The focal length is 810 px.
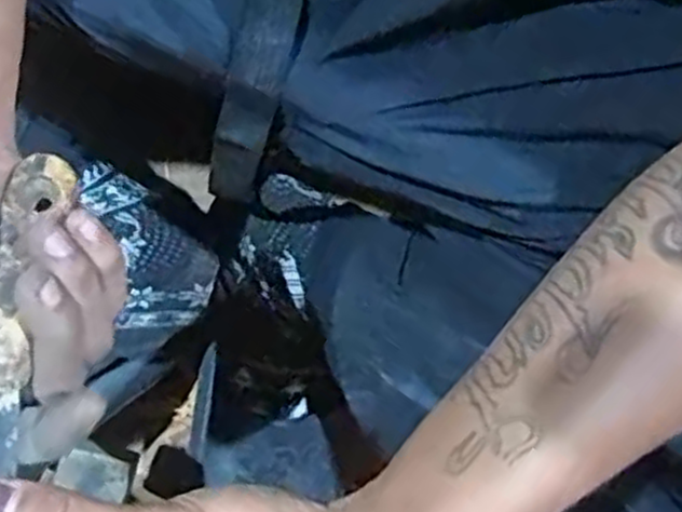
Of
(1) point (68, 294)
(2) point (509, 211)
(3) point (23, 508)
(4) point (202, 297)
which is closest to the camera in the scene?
(3) point (23, 508)

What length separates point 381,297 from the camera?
0.457m

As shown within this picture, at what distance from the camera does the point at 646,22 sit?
1.212 feet

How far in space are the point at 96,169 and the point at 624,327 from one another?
0.320m

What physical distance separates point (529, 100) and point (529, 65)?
0.051 feet

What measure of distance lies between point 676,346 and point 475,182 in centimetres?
10.7

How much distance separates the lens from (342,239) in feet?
1.571

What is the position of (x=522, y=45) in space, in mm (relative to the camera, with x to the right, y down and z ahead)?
(77, -91, 359)

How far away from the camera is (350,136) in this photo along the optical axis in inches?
13.96

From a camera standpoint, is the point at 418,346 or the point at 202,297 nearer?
the point at 418,346

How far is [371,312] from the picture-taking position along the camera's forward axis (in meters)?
0.455

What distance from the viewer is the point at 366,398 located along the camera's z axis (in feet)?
1.567

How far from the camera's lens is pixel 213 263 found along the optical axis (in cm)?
50.8

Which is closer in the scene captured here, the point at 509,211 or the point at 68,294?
the point at 68,294

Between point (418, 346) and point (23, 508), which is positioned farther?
point (418, 346)

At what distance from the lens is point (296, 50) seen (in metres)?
0.343

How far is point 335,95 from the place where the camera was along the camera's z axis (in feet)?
1.144

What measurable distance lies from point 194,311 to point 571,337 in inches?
10.82

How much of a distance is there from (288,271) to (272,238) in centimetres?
2.9

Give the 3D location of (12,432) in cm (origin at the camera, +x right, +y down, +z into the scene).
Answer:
(-11.4, 6.2, 27.2)

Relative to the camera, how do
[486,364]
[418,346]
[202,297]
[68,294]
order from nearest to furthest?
[68,294]
[486,364]
[418,346]
[202,297]

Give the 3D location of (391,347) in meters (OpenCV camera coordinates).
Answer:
(0.026, 0.049, 0.447)

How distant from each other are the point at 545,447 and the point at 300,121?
6.71 inches
